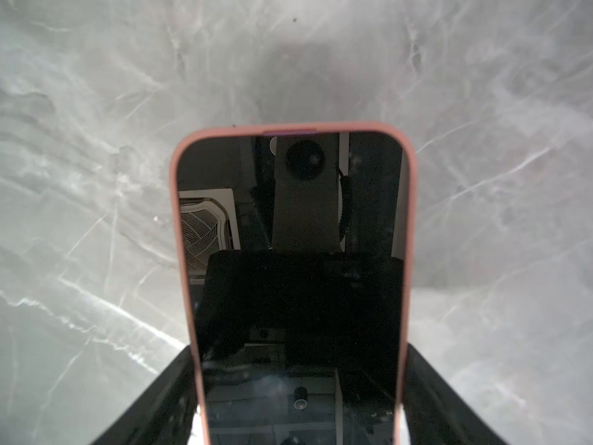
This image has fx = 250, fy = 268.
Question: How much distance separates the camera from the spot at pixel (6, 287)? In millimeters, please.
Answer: Depth: 123mm.

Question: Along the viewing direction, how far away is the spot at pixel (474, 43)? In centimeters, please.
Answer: Roughly 11.0cm.

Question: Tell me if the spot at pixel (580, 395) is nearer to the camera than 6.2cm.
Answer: no

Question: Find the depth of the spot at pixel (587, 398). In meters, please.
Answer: I'd estimate 0.125m.

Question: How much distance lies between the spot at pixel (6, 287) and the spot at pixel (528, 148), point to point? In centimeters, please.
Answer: About 25.9cm.

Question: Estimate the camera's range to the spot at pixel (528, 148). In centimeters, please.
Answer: 11.5cm or so.

